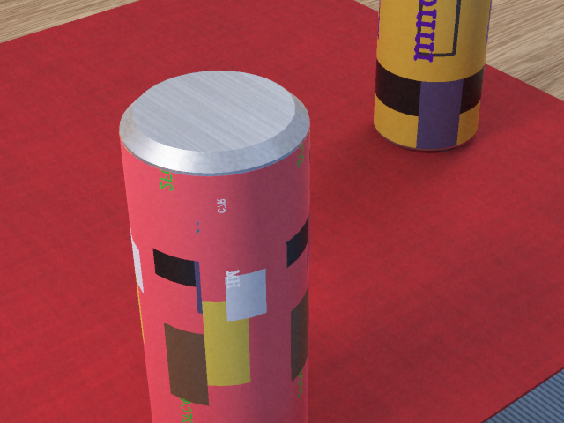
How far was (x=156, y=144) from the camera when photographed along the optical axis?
0.902 ft

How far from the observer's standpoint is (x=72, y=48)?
618 mm

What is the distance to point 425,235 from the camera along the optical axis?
1.524 feet

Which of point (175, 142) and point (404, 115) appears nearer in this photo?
point (175, 142)

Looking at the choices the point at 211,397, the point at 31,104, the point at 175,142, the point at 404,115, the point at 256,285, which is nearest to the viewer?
the point at 175,142

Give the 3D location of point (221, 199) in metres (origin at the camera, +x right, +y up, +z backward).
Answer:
(-0.016, 0.003, -0.275)

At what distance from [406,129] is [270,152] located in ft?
0.807

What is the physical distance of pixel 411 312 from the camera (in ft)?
1.386

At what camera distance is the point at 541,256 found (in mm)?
451

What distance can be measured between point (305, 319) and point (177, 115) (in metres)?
0.079

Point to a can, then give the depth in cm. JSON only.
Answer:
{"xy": [221, 246], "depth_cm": 28.4}

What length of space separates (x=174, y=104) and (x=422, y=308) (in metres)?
0.173

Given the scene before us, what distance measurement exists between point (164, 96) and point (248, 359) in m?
0.081

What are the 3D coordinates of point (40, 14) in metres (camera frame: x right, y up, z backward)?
(-0.153, 0.125, -0.662)

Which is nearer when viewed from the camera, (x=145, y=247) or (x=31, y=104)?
(x=145, y=247)

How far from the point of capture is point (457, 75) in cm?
49.3

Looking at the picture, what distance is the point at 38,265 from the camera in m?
0.449

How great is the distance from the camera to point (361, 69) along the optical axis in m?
0.594
